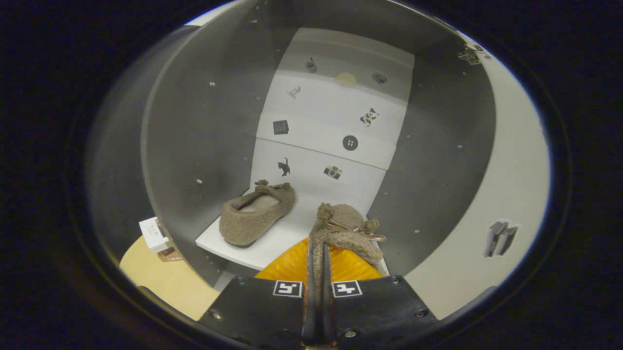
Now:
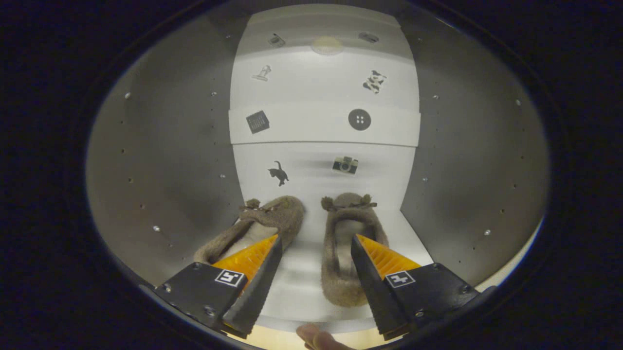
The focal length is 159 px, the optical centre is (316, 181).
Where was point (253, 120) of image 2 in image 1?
[277, 125]
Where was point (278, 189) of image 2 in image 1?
[280, 178]
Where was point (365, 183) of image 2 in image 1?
[343, 188]
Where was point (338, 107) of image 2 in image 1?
[338, 131]
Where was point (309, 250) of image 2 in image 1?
[292, 224]
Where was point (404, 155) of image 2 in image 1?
[376, 174]
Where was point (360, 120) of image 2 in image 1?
[350, 144]
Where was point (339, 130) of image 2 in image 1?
[334, 147]
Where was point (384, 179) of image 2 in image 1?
[357, 188]
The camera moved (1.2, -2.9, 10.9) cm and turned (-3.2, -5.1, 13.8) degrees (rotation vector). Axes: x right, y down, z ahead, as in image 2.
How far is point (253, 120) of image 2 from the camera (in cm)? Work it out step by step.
In image 1: (277, 125)
Lens distortion: too large to triangulate
Depth ~ 24.3 cm
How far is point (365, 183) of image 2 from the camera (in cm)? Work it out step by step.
In image 1: (343, 188)
Lens distortion: small
Without the rotation = (343, 188) rotated by (3.2, 5.1, -13.8) degrees = (358, 171)
Disparity in y = 171 - 183 = -12 px
Pixels from centre = 171 - 181 = -10 px
Depth = (focal length * move down - pixels from centre * move ahead) / disparity = (159 * (-2.9) - (-10) * 10.9) / (-12) = (-461.1 - (-109)) / (-12) = -352.1 / (-12) = 29.3 cm
